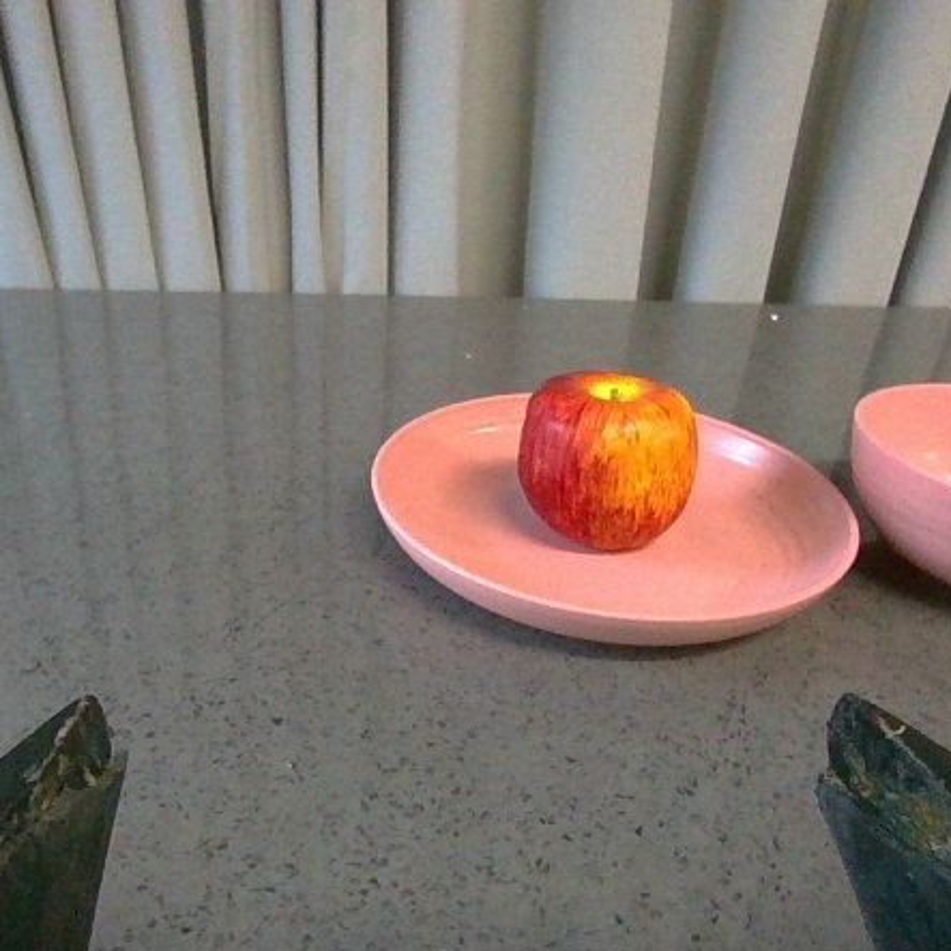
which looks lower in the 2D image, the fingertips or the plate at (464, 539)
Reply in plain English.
The fingertips are lower in the 2D image.
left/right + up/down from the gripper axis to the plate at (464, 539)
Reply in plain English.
Move 27 mm right and 113 mm down.
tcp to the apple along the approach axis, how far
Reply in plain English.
Something like 210 mm.
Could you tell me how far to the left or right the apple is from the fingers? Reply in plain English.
From here, 76 mm right.
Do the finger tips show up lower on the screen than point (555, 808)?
No.
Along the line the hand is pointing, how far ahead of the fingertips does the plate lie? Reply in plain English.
Approximately 227 mm.
